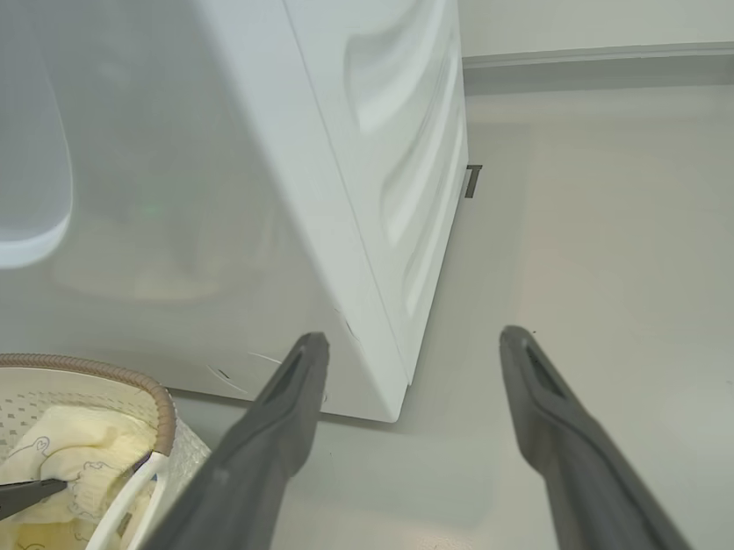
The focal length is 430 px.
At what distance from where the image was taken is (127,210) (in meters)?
0.247

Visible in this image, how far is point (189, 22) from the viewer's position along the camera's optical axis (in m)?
0.152

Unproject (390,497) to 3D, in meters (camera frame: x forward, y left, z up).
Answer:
(0.375, -0.020, -0.195)

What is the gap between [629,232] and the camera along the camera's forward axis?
0.510 meters

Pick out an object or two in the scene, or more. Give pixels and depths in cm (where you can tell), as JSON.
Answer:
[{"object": "clothes", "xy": [73, 436]}, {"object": "basket", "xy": [160, 403], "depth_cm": 32.8}, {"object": "washing machine", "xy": [222, 191], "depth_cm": 21.2}, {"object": "white handle", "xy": [117, 521], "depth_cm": 26.0}]

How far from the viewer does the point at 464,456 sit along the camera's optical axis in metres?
0.382

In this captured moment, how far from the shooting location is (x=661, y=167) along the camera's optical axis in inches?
22.53

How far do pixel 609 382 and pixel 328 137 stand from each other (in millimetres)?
347

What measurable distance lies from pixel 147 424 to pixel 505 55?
744 millimetres

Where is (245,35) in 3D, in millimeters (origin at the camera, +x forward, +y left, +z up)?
(168, 45, 89)

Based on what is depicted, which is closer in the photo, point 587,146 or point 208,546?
point 208,546

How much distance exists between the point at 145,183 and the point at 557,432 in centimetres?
21.8

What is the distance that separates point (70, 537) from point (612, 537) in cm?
47.2

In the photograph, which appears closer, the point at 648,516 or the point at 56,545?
the point at 648,516

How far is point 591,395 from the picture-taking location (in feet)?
1.277

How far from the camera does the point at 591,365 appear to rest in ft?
1.342

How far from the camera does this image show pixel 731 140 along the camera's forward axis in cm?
57.7

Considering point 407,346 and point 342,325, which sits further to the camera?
point 407,346
